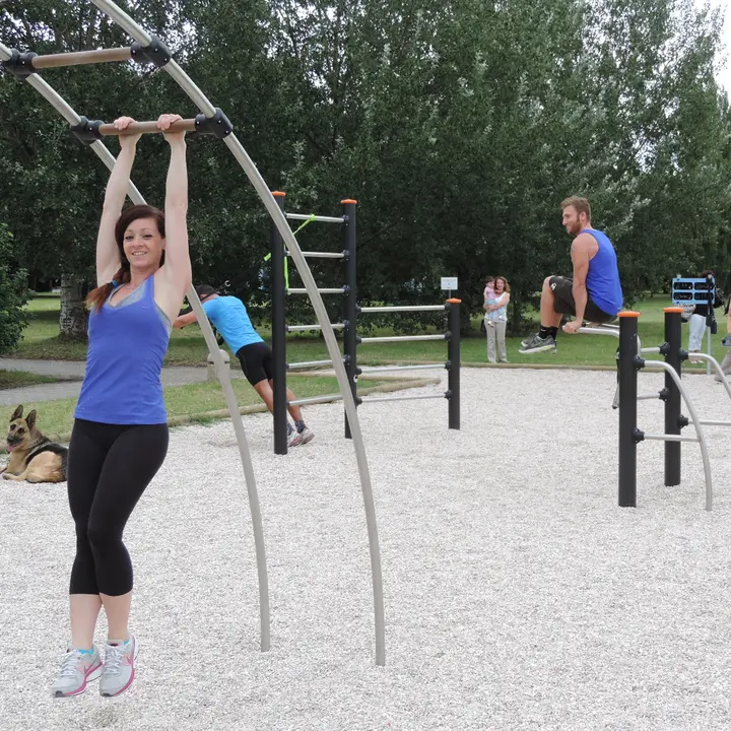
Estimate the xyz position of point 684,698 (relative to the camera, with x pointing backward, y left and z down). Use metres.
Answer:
(-3.19, -1.04, 1.08)

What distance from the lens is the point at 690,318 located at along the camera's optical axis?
52.4ft

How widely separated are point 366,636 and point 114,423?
144 centimetres

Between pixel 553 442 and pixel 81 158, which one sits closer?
pixel 553 442

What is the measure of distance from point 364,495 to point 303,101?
18012 millimetres

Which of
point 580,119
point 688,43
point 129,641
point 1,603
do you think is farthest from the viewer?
point 688,43

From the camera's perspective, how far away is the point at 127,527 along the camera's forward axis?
5.69 m

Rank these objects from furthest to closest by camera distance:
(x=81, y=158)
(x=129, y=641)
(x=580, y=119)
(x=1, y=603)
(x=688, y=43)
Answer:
(x=688, y=43)
(x=580, y=119)
(x=81, y=158)
(x=1, y=603)
(x=129, y=641)

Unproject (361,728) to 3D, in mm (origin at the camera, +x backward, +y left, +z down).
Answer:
(-2945, 11, 1088)

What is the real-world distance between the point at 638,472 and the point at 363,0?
16.0 metres

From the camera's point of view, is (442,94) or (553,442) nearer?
(553,442)

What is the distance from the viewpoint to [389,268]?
21703 millimetres

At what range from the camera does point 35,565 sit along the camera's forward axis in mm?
4918

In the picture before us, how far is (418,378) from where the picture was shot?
45.0 feet

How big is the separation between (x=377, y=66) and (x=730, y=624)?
17.8m

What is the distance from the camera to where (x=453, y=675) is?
339 cm

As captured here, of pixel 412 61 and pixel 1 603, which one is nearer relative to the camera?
pixel 1 603

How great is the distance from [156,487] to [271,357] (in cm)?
190

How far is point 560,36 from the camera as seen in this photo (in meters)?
23.7

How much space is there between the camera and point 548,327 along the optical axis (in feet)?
25.9

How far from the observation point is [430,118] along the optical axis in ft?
65.1

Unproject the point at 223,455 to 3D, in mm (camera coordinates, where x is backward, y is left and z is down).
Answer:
(-8062, 1162, 737)

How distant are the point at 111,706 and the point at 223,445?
17.9 ft
